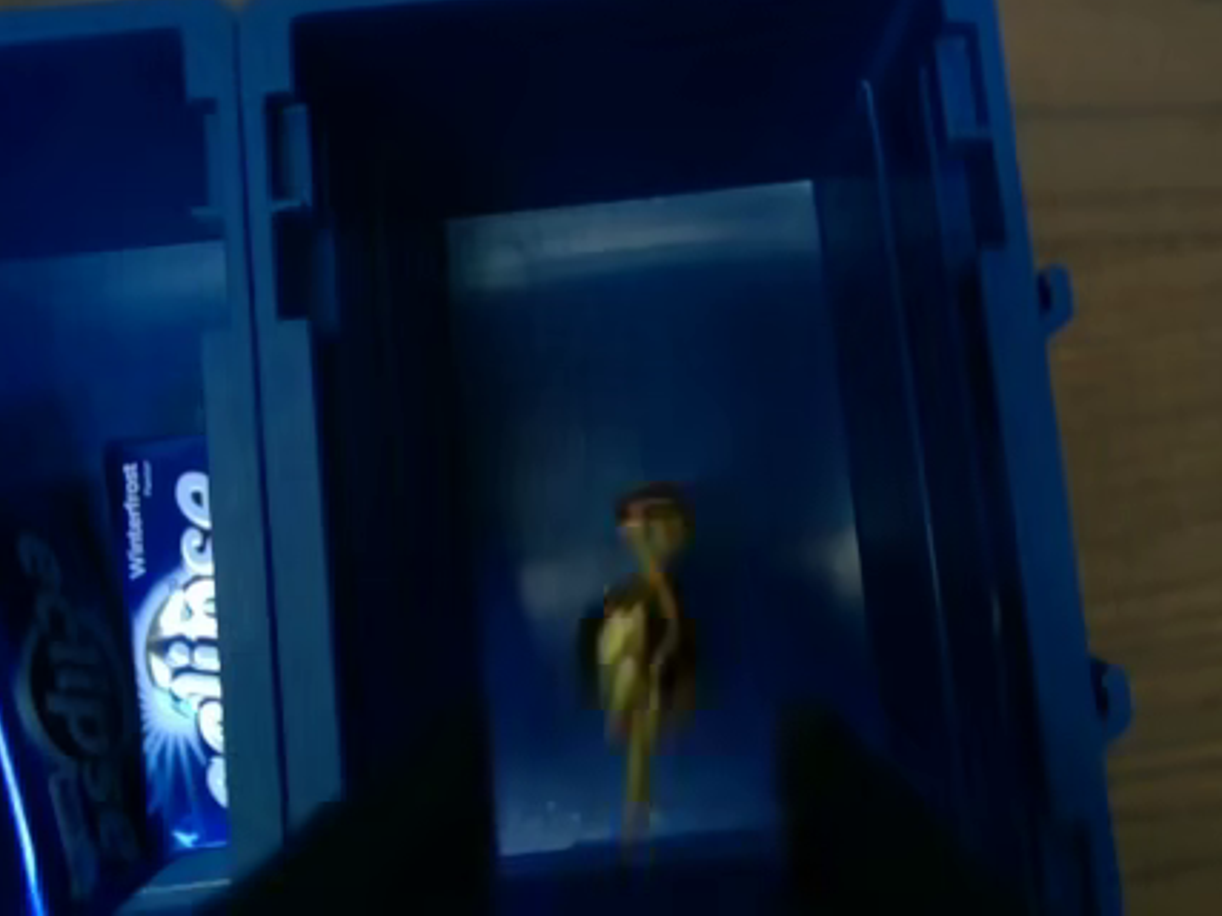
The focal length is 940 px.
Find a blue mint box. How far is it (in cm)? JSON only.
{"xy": [155, 468], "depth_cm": 18.0}
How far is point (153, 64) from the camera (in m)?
0.136
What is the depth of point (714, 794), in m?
0.191
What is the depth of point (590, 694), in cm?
19.1
